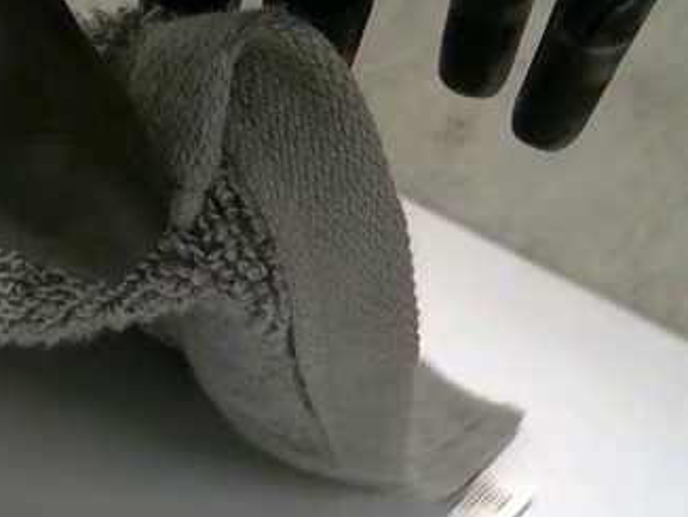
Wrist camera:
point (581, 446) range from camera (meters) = 0.44
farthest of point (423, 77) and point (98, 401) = point (423, 77)
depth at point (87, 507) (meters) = 0.25
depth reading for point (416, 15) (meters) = 0.74
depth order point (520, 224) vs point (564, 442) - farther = point (520, 224)
